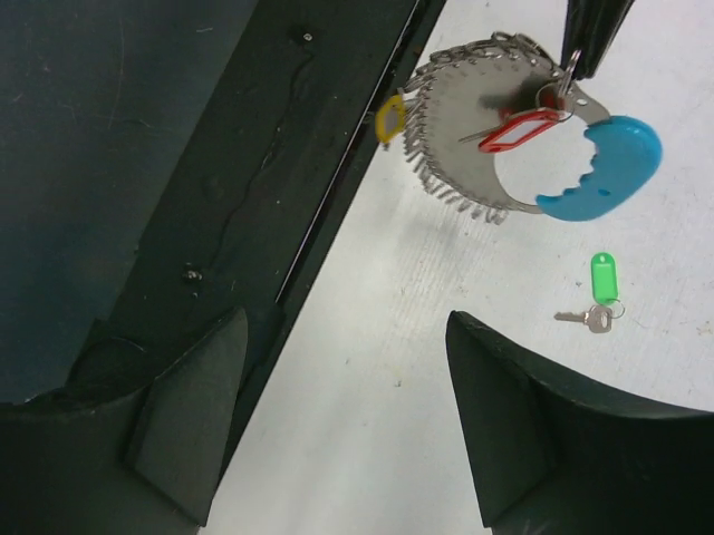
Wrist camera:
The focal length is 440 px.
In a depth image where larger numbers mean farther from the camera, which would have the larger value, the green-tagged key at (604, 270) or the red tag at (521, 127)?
the green-tagged key

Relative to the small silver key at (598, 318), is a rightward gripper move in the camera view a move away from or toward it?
toward

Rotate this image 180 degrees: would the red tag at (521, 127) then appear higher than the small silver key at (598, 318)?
no

